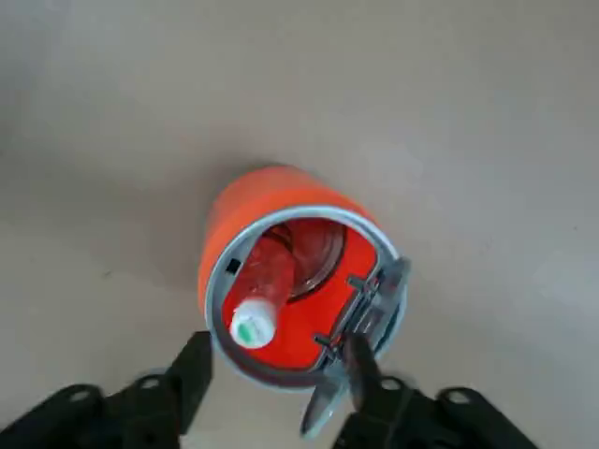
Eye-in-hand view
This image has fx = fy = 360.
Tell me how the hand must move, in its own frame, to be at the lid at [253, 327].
Left by 27 millimetres, down by 30 millimetres and forward by 94 millimetres.
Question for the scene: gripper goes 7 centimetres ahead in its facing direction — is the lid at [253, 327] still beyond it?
Yep.
